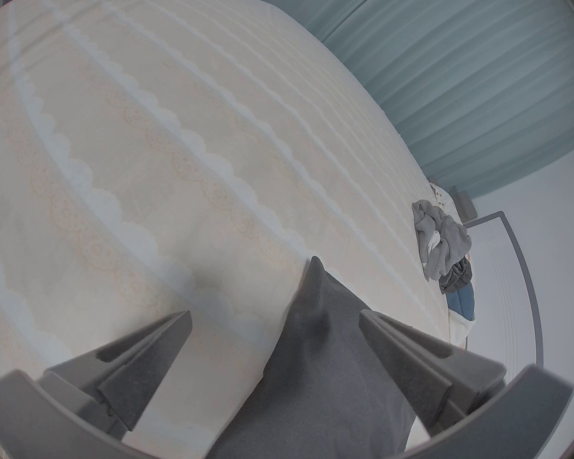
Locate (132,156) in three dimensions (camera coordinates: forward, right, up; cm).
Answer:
(9.1, -10.0, 4.7)

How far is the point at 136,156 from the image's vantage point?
0.306 ft

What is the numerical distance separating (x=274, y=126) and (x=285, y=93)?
95 mm

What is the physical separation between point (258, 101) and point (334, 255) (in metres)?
0.191

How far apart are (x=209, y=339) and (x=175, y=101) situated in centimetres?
18.2

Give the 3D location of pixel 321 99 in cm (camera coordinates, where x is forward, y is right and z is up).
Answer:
(31.1, 7.0, 25.0)

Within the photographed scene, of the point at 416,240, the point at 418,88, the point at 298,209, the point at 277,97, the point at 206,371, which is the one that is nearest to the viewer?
the point at 206,371

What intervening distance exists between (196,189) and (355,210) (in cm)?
19.6

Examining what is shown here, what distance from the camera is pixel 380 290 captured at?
0.221 m

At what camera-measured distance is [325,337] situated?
12.5cm

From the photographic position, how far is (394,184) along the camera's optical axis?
1.341 feet

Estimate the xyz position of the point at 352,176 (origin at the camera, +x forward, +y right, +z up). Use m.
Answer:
(0.266, 0.098, 0.079)

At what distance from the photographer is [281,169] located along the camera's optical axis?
0.565ft

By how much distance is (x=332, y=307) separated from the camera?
0.143 meters

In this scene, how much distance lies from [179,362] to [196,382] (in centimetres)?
1.6

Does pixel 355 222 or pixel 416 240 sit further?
pixel 416 240

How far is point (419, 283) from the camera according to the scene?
336 millimetres

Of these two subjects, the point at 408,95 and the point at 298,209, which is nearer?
the point at 298,209

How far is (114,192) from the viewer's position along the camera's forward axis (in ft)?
0.264

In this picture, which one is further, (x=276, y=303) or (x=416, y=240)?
(x=416, y=240)

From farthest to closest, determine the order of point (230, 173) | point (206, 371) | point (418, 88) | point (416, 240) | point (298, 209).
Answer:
point (418, 88) → point (416, 240) → point (298, 209) → point (230, 173) → point (206, 371)

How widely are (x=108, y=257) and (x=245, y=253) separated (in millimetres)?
83

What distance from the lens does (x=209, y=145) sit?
131 millimetres
